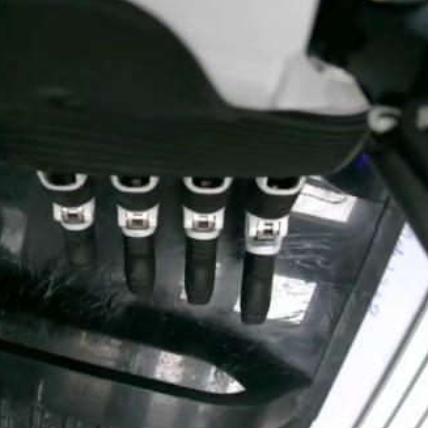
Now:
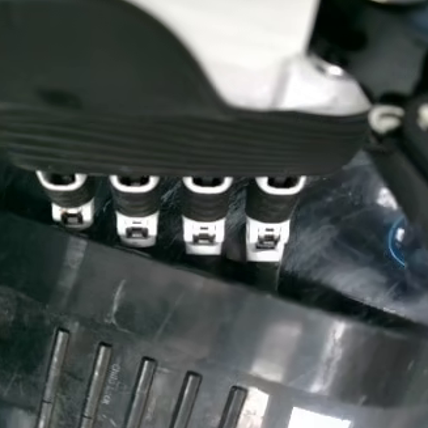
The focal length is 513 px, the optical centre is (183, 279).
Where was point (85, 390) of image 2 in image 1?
[30, 410]
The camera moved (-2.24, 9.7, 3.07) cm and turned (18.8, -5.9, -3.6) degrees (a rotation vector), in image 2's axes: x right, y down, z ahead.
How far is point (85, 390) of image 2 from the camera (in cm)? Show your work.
In image 1: (30, 410)
Lens distortion: too large to triangulate
Estimated depth ≈ 18.9 cm
